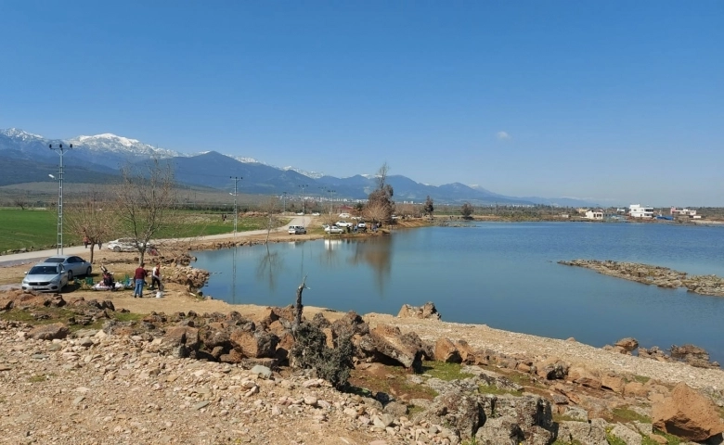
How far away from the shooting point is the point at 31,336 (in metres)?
13.7

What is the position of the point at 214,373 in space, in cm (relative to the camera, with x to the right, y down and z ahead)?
(-324, 332, 1064)

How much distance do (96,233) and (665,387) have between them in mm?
39633

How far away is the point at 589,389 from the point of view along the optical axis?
48.5ft

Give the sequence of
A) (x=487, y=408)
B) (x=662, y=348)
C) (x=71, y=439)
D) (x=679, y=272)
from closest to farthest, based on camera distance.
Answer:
(x=71, y=439)
(x=487, y=408)
(x=662, y=348)
(x=679, y=272)

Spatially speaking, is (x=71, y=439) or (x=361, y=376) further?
(x=361, y=376)

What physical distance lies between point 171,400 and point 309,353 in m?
3.24

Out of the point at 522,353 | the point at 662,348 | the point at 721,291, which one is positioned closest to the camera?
the point at 522,353

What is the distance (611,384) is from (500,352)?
15.5 ft

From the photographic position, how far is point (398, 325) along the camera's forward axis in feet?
75.0

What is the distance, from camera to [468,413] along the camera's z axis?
31.6 feet

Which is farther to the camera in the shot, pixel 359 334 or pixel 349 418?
pixel 359 334

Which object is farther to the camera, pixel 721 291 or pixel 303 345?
pixel 721 291

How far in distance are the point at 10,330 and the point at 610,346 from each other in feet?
83.2

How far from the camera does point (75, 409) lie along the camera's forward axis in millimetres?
9172

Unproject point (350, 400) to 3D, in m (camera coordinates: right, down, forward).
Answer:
(-0.24, 3.67, 9.91)

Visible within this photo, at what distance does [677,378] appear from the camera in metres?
18.0

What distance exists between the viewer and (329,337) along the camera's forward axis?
15438mm

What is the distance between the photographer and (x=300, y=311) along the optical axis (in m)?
14.0

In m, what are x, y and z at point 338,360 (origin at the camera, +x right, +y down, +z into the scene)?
(-0.53, 3.08, 10.78)

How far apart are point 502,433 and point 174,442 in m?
5.96

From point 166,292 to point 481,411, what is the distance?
23.4 meters

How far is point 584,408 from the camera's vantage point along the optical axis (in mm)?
12484
